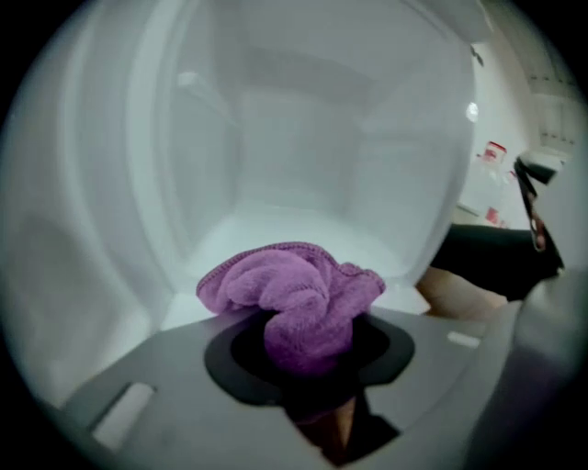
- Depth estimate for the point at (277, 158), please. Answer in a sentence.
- The distance between the lens and the point at (277, 158) is 21 cm.
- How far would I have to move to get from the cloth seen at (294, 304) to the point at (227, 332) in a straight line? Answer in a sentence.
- Taking depth into account, the cloth seen at (294, 304) and the point at (227, 332) are 4 cm apart.
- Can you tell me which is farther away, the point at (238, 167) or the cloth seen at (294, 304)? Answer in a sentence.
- Of the point at (238, 167) and the cloth seen at (294, 304), the one farther from the camera is the point at (238, 167).
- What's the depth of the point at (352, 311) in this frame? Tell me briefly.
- The camera depth at the point at (352, 311) is 8 cm.
